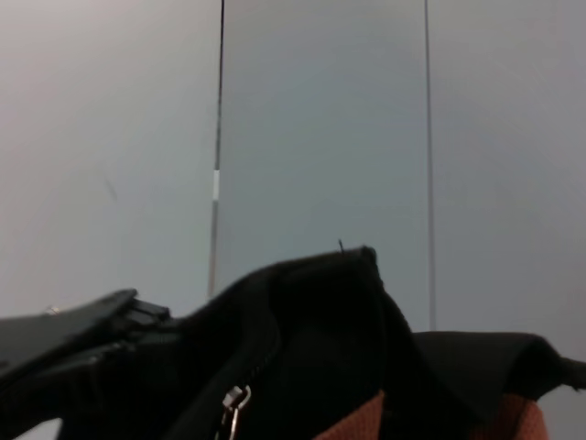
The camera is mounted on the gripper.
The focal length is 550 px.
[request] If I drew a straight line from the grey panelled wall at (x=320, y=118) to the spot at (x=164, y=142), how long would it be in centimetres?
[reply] 29.1 centimetres
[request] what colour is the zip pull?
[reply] It's silvery metal.
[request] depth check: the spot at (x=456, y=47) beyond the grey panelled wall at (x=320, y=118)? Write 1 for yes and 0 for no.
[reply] 0
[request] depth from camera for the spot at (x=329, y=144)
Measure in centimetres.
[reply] 72.8 centimetres
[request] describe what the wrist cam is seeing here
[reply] Dark fabric, looks like a garment or bag, is bunched across the lower part of the view with a metal zip pull on it and some reddish-brown material showing. Behind it is a pale grey surface split by vertical seams. A dark object, possibly part of the gripper, comes in from the left edge.
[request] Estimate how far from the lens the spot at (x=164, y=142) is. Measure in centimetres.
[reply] 89.7 centimetres
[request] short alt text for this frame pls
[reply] Dark zipped fabric against pale panels
